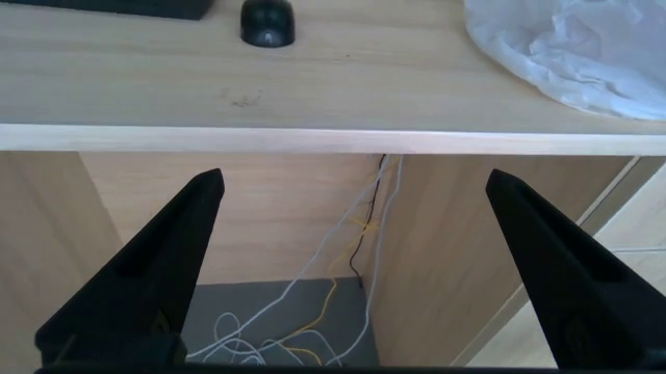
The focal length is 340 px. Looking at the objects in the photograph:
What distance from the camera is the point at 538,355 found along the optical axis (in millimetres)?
602

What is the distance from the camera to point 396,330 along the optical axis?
34.39 inches

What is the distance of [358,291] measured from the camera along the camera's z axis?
1.130 meters

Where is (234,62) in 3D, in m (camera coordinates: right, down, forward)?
(-0.076, -0.107, 0.267)

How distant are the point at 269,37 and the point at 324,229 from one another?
2.438ft

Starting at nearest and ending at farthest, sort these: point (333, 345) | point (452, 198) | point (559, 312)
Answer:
point (559, 312), point (452, 198), point (333, 345)

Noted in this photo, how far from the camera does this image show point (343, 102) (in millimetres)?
244

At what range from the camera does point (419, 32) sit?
1.104ft

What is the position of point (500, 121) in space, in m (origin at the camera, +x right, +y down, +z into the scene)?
(0.128, -0.057, 0.250)

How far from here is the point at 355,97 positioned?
249 millimetres

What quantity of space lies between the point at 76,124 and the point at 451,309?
61.0 centimetres

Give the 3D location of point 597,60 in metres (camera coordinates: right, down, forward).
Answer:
(0.217, -0.110, 0.264)

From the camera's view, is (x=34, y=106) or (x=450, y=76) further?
(x=450, y=76)

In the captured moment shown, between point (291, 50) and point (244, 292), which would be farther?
point (244, 292)

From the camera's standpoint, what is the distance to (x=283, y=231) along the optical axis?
97.9cm

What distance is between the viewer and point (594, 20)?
0.852 feet

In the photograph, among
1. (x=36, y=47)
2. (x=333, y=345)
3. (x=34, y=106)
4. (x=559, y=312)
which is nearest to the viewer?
(x=559, y=312)

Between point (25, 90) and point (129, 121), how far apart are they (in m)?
0.082

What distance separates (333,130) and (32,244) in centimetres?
64.5

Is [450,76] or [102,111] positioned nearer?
[102,111]

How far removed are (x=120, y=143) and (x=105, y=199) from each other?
70.6 centimetres

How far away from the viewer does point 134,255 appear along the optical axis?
84 millimetres

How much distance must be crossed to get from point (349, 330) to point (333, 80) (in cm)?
94.7
